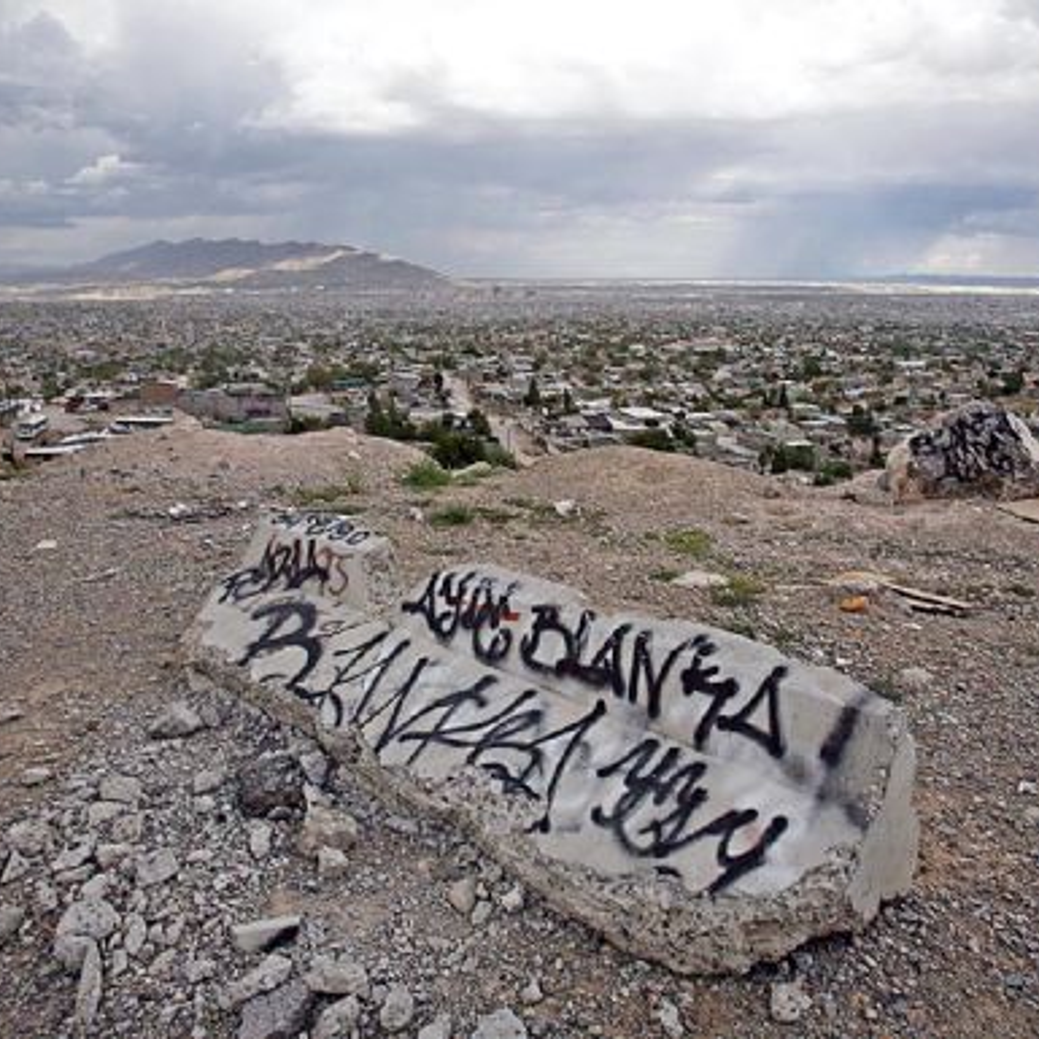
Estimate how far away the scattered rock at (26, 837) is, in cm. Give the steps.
Edge pixels: (3, 837), (53, 837)
Actual size ~ 23.9 cm
Size in pixels = 53 - 3 = 50 px
Focal length ~ 1020 px
Distance from the camera = focal length * actual size / size in pixels = 1020 * 23.9 / 50 = 487.6 cm
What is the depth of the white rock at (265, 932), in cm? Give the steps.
Edge pixels: (230, 941), (301, 926)
Actual size ~ 29.9 cm
Size in pixels = sqrt((301 - 230)**2 + (941 - 926)**2) = 73 px
Distance from the camera = focal length * actual size / size in pixels = 1020 * 29.9 / 73 = 417.8 cm
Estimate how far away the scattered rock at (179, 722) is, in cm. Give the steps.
Edge pixels: (147, 732), (204, 720)
Actual size ~ 34.1 cm
Size in pixels = sqrt((204 - 147)**2 + (732 - 720)**2) = 58 px
Distance from the camera = focal length * actual size / size in pixels = 1020 * 34.1 / 58 = 599.7 cm
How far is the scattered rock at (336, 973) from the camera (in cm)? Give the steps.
Edge pixels: (303, 976), (368, 976)
Actual size ~ 25.0 cm
Size in pixels = 368 - 303 = 65 px
Distance from the camera = focal length * actual size / size in pixels = 1020 * 25.0 / 65 = 392.3 cm
